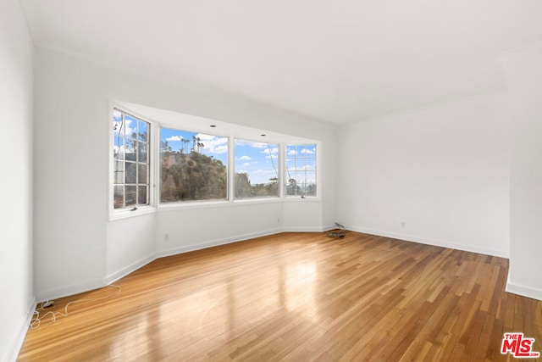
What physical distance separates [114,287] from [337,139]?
5204 mm

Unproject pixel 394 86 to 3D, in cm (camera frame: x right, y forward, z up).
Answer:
(179, 330, 138)

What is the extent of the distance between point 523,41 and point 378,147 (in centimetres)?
282

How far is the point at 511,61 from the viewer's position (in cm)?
251

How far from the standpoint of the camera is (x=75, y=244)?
2.44 meters

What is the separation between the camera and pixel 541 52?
7.68ft

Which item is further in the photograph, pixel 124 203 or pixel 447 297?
pixel 124 203

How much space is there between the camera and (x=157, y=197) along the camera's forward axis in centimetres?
369

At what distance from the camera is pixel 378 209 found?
5023 millimetres

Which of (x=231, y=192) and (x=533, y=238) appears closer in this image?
(x=533, y=238)

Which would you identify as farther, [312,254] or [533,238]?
[312,254]

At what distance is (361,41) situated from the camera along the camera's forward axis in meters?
2.22

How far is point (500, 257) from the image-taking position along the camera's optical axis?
11.8 feet

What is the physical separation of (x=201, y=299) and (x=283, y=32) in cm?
273

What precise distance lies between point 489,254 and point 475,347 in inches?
114

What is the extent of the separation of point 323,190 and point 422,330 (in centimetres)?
366

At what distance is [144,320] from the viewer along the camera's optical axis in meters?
2.00

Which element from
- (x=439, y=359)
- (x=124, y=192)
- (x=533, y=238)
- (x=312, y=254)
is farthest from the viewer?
(x=312, y=254)

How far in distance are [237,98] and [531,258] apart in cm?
421

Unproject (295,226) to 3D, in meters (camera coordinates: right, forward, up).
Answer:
(0.59, 5.38, -1.08)

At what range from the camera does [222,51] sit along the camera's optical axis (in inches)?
95.6

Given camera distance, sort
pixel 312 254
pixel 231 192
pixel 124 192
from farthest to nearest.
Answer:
1. pixel 231 192
2. pixel 312 254
3. pixel 124 192

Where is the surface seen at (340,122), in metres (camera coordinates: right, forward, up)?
(1.66, 5.41, 1.39)
